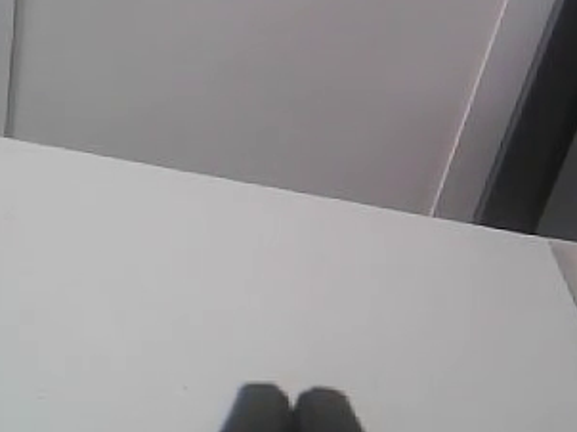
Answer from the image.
* **farther from camera (the point at (x=476, y=375) vs the point at (x=201, y=182)):** point at (x=201, y=182)
* **estimated depth of the point at (x=373, y=37) (inches):** 42
* **proximity winner the point at (x=100, y=94) vs the point at (x=86, y=295):** point at (x=86, y=295)
* **range to the point at (x=329, y=163) (inches):** 45
* **the point at (x=474, y=136) camera distance (inches):** 44
